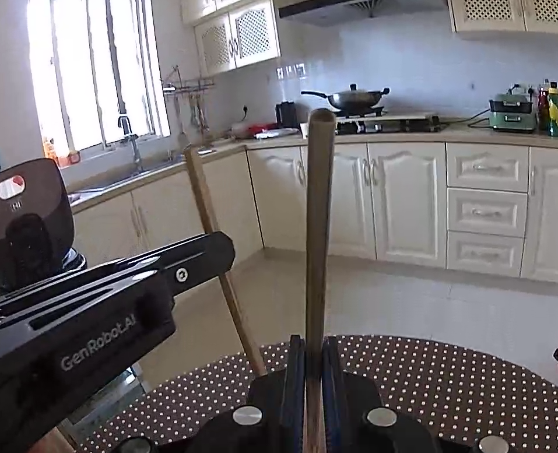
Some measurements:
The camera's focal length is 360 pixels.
### Camera-to-spot at <416, 247> range? Answer in a sentence.
It's 1.82 m away.

### The spot at <125, 401> nearer to the lens than the spot at <65, 150>? (Y/N)
Y.

### In this image, which is closer: the spot at <129, 83> or the spot at <491, 178>? Answer in a sentence.
The spot at <491, 178> sits closer.

### Report the depth value at the spot at <259, 267>. Tell me briefly.
Maybe 2.31 m.

### Depth of the spot at <203, 4> from the viewer? Answer in a sentence.
I'd say 2.23 m.

